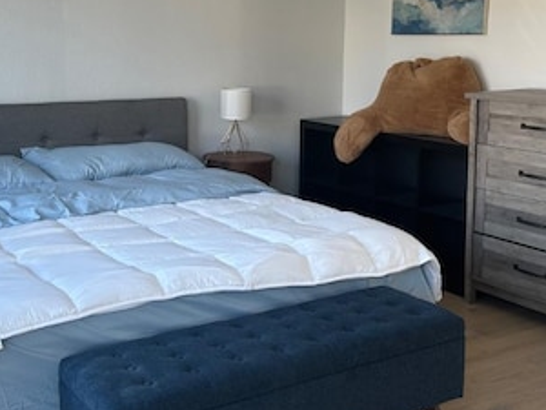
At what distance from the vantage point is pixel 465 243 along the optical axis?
3948 mm

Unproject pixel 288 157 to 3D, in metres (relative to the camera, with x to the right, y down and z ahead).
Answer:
(0.09, -0.30, 4.95)

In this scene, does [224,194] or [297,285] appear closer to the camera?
[297,285]

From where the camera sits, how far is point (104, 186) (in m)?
3.46

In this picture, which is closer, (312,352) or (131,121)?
(312,352)

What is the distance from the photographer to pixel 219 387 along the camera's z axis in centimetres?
199

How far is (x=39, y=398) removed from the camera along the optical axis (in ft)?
6.96

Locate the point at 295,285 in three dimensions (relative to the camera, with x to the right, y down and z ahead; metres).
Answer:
(0.07, 0.25, 2.49)

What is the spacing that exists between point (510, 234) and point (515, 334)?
44 centimetres

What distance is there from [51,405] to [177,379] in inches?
16.3

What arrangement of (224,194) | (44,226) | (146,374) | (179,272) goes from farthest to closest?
(224,194) > (44,226) > (179,272) > (146,374)

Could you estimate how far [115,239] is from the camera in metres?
2.76

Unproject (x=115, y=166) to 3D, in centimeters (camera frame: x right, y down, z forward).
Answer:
(-75, -18, 376)

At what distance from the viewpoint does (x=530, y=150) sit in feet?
11.3

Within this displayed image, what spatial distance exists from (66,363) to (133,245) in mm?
643

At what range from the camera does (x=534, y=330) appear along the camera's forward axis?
3.53 metres

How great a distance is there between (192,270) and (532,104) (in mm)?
1802

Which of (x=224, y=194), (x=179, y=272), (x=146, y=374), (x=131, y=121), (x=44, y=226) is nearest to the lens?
(x=146, y=374)

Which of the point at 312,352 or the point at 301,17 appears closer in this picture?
the point at 312,352

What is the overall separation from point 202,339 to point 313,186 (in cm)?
272

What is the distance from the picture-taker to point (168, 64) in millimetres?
4370

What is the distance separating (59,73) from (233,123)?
3.64 feet

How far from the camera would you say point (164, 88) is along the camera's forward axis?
4379 millimetres
